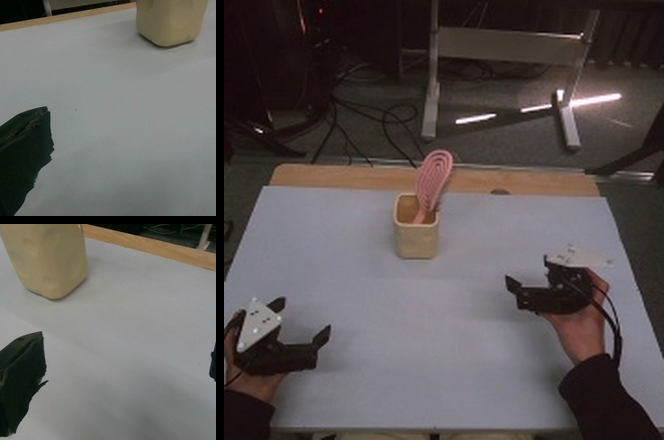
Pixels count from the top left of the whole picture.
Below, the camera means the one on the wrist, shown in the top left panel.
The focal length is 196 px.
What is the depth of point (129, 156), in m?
0.16
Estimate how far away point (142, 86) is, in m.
0.23
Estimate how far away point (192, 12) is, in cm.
26.6
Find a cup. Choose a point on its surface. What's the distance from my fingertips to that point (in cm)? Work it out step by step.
Where the fingertips would meet: at (145, 121), depth ≈ 11.4 cm
Cup: at (172, 20), depth ≈ 25.9 cm
Forward = object depth − fingertip depth = 25.9 − 11.4 = 14.5 cm
Right of the fingertips ≈ 4.8 cm
Down from the fingertips ≈ -12.4 cm
Total distance = √(forward² + right² + down²) = √(14.5² + 4.8² + (-12.4)²) = 19.7 cm
